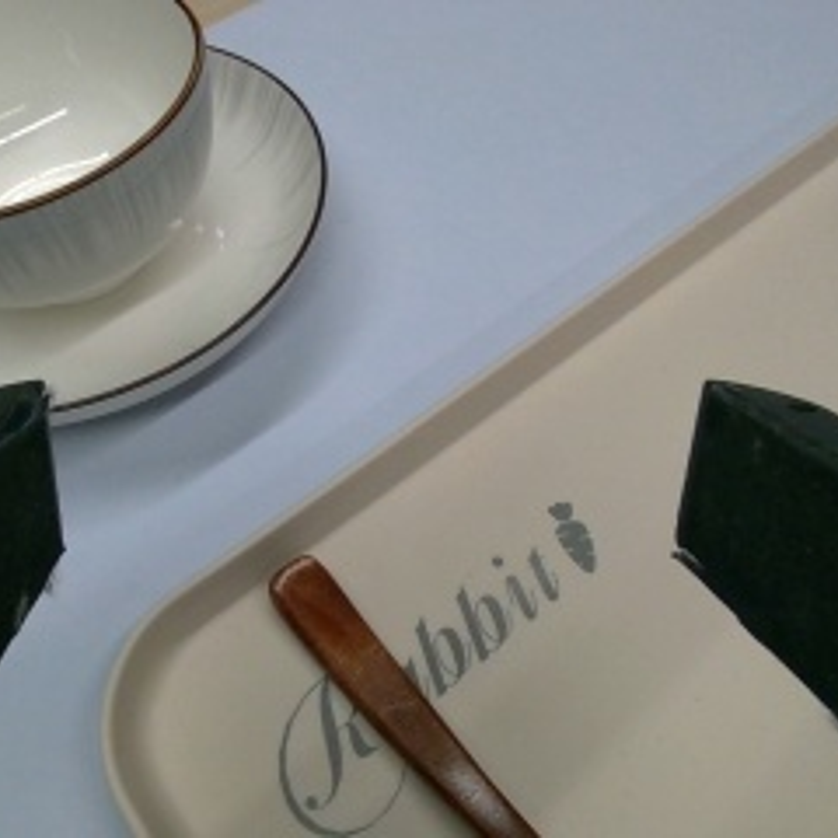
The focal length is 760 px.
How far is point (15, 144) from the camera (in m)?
0.251
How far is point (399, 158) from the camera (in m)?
0.285
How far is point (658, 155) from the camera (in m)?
0.275
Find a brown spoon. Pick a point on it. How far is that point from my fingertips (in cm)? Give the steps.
Where the fingertips would meet: pixel (385, 432), depth ≈ 11.2 cm
Brown spoon: pixel (315, 605), depth ≈ 18.7 cm
Forward = object depth − fingertip depth = 18.7 − 11.2 = 7.5 cm
Right of the fingertips ≈ -1.0 cm
Down from the fingertips ≈ 4.4 cm
Straight-line distance = √(forward² + right² + down²) = √(7.5² + (-1.0)² + 4.4²) = 8.8 cm
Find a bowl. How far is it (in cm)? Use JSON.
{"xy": [1, 137], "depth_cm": 24.9}
